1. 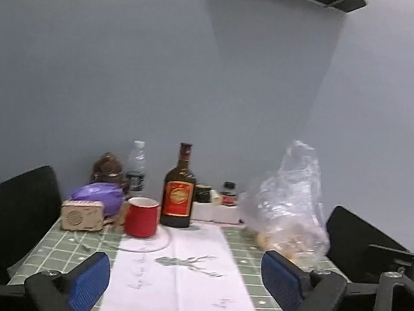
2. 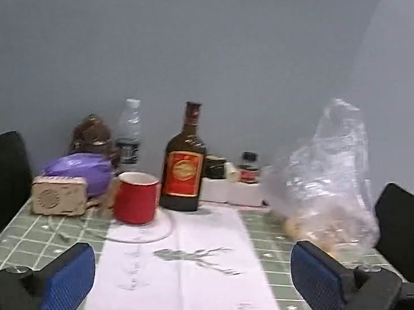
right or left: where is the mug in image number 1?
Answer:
left
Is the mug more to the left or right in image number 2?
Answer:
left
